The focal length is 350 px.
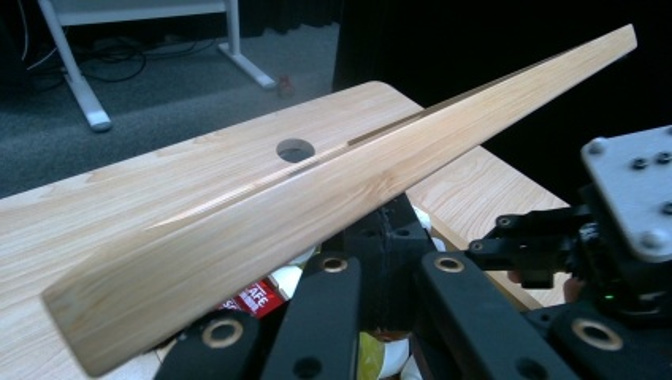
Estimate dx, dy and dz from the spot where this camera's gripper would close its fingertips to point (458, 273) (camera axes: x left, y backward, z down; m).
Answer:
(-0.015, 0.043, 0.009)

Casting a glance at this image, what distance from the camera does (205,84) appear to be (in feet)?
5.494

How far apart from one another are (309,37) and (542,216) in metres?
2.296

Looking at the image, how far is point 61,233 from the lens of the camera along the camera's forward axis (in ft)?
1.033

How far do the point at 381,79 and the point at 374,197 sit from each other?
1238mm

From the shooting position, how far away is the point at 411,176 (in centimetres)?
8.5

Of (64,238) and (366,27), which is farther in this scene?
(366,27)

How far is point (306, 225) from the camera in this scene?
2.76 inches

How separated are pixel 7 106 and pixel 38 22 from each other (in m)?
0.438

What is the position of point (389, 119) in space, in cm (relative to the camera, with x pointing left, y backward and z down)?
(-8.2, -53.1, -10.9)

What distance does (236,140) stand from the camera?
0.443 meters

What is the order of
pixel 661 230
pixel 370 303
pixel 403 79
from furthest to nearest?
pixel 403 79 > pixel 661 230 > pixel 370 303

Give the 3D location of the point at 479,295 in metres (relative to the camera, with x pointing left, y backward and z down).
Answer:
(-0.026, -0.063, 0.019)

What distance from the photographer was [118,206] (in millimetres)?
345

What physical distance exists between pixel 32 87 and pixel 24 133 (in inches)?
12.61

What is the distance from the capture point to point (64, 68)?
157.0 cm

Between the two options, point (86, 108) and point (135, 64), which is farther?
point (135, 64)

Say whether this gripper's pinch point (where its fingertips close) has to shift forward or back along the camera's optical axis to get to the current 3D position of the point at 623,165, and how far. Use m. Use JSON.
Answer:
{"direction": "forward", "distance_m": 0.021}

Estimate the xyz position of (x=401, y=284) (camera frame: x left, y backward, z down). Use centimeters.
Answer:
(-1.5, -8.1, 2.2)

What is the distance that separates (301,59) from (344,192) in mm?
2075

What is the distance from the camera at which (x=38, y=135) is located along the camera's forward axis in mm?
1282

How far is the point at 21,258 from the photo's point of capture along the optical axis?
293 millimetres

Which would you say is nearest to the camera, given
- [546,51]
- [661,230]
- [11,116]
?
[661,230]

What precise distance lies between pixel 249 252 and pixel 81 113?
1.715m

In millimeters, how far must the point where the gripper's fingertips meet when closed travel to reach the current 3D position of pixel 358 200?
37

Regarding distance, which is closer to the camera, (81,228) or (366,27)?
(81,228)

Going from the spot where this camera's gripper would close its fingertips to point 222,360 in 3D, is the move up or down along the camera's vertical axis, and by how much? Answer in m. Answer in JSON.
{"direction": "down", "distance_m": 0.019}
